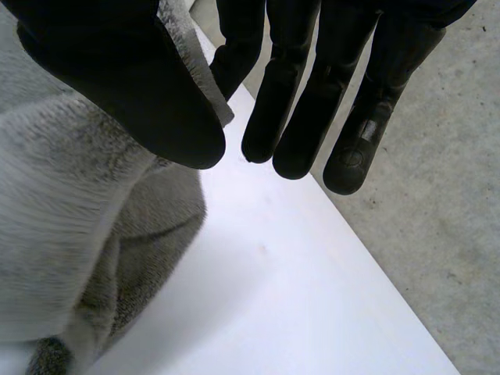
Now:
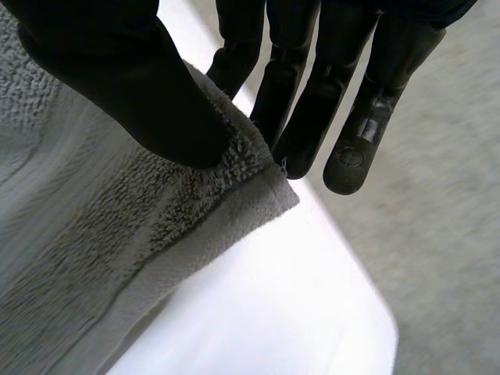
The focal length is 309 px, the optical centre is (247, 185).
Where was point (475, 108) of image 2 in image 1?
out of view
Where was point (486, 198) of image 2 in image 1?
out of view
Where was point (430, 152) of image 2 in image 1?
[497, 222]
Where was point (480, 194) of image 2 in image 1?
out of view
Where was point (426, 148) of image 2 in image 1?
[492, 218]
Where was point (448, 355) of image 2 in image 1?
out of view
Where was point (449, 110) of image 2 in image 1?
out of view
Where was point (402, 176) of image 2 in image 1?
[470, 246]
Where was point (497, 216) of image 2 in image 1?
out of view
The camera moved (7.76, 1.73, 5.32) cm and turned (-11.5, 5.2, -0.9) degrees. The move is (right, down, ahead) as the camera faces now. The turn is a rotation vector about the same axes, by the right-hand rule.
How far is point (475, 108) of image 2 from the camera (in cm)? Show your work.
Match in image 1: out of view, so can't triangulate
Depth ≈ 49.7 cm
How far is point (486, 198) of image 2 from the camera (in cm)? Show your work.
Match in image 1: out of view, so can't triangulate
Depth ≈ 51.6 cm
